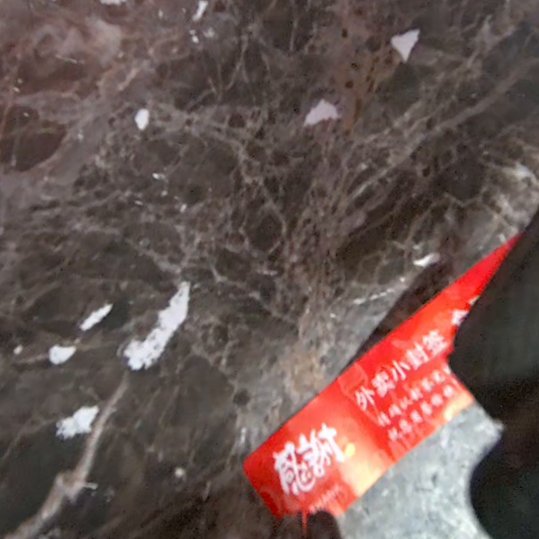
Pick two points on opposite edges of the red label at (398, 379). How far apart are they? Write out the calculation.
Actual size ≈ 2.1 cm
Opposite edges: (371, 348), (439, 428)
Size in the image = √((439 - 371)² + (428 - 348)²) = 105 px
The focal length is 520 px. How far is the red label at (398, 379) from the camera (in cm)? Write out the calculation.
Depth = focal length × actual size / size in the image = 520 × 2.1 / 105 = 10.4 cm
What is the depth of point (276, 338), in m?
0.11
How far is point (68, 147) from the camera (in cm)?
11.3
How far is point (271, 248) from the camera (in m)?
0.11
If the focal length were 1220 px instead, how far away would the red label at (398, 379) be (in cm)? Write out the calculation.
Depth = focal length × actual size / size in the image = 1220 × 2.1 / 105 = 24.4 cm
